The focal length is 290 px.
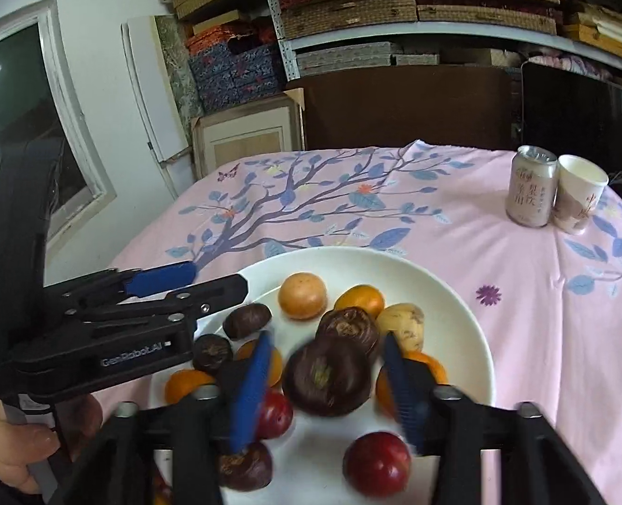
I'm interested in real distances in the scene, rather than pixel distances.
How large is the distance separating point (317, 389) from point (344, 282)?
12.2cm

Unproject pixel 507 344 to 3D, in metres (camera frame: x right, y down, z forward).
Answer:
(0.158, 0.073, 0.184)

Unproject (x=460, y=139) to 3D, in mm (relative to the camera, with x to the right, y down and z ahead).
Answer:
(552, -431, 912)

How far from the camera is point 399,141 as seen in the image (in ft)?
3.367

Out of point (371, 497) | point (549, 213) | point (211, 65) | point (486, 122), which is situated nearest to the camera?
point (371, 497)

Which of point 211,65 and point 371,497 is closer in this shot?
point 371,497

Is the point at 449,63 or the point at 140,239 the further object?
the point at 449,63

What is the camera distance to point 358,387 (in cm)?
15.4

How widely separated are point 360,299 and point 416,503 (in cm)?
15.3

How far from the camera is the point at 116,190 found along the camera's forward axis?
1101mm

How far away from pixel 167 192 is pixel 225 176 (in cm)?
94.3

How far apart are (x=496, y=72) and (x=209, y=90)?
136.8 centimetres

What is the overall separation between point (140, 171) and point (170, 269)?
1308 millimetres

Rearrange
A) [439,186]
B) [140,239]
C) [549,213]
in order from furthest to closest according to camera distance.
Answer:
[140,239] > [439,186] > [549,213]

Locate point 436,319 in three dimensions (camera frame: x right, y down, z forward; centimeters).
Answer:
(9.6, 5.1, 20.1)

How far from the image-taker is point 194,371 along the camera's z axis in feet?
0.610

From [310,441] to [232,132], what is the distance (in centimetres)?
135.0

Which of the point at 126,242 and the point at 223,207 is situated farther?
the point at 126,242

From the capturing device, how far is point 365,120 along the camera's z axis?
1.036 meters

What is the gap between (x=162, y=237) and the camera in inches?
17.91

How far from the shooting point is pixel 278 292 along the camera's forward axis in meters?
0.272

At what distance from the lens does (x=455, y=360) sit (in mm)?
172

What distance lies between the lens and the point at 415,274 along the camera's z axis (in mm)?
229
